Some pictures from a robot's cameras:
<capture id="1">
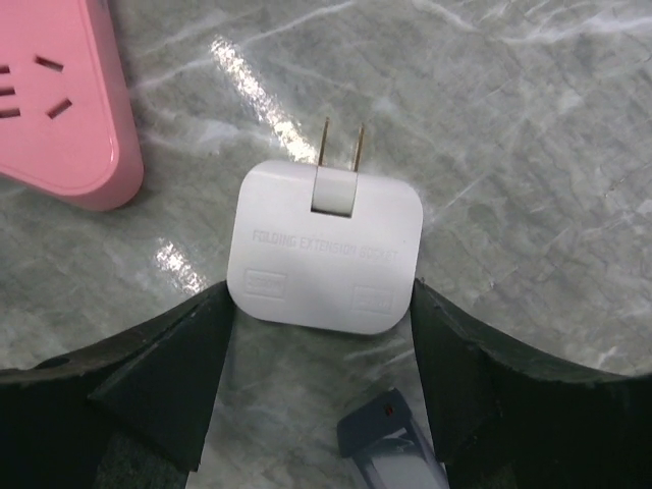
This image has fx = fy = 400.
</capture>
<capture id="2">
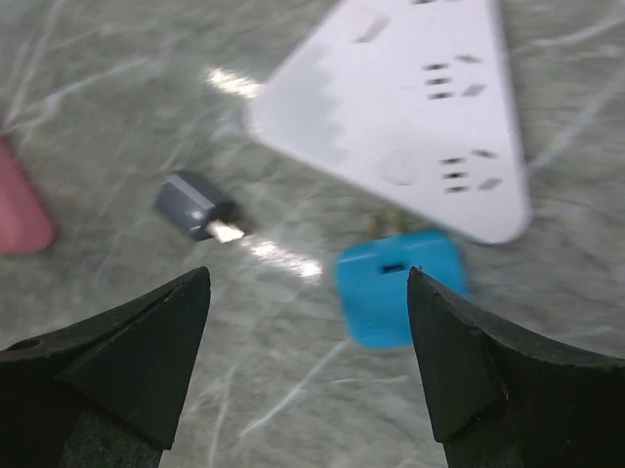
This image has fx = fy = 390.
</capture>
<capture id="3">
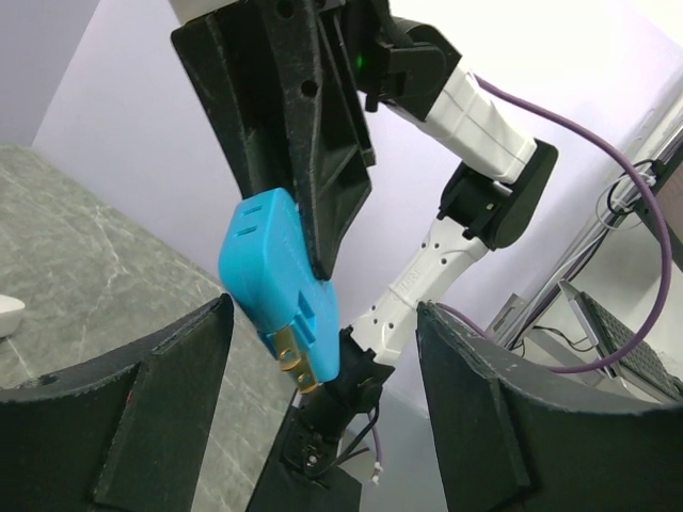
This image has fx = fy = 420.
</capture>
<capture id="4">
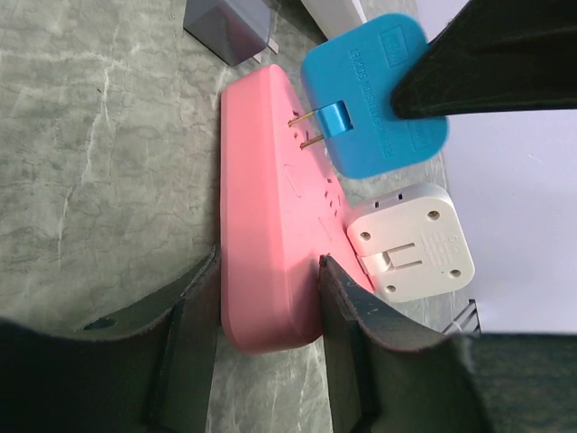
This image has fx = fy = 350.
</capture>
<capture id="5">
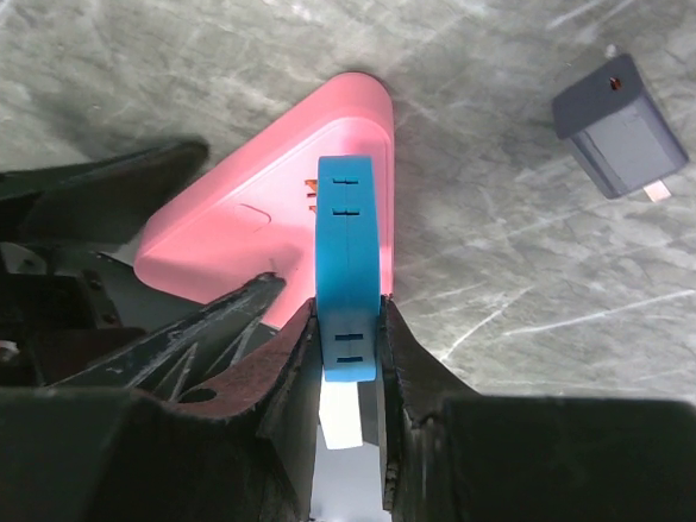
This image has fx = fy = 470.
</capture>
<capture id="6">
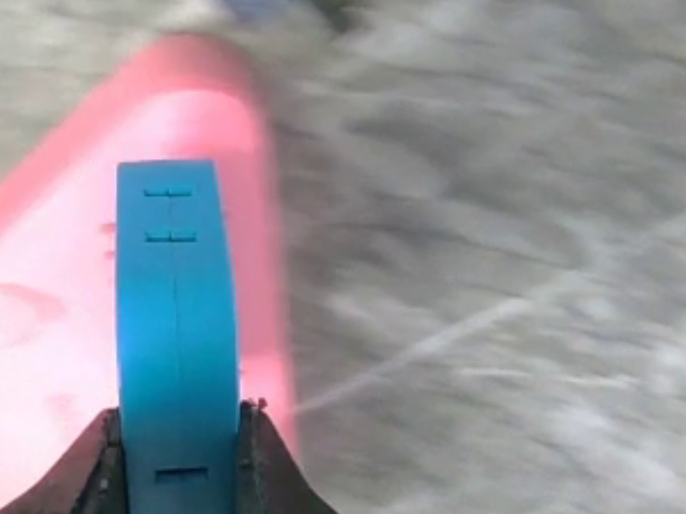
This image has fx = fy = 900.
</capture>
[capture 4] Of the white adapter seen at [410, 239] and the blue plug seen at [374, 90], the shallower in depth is the blue plug.
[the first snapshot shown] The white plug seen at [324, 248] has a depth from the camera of 13.4 cm.
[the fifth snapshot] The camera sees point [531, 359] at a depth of 29.7 cm.
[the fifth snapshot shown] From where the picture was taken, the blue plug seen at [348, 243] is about 12.0 cm away.
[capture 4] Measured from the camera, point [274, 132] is 15.0 cm away.
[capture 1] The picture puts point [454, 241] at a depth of 15.7 cm.
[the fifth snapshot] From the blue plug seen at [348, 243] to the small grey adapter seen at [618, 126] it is 9.3 cm.
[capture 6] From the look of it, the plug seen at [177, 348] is 11.5 cm from the camera.
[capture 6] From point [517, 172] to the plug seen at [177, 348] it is 11.9 cm.
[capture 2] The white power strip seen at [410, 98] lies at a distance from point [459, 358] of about 11.7 cm.
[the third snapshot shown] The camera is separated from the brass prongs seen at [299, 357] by 13.6 cm.
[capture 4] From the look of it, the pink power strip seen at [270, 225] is 13.4 cm from the camera.
